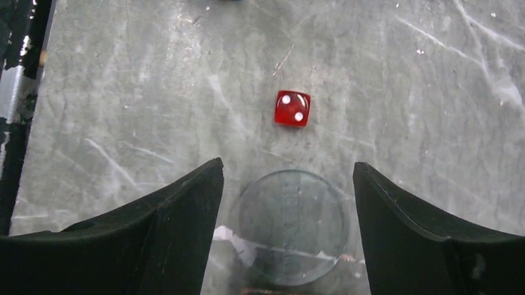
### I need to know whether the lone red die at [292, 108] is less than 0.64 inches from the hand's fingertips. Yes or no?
no

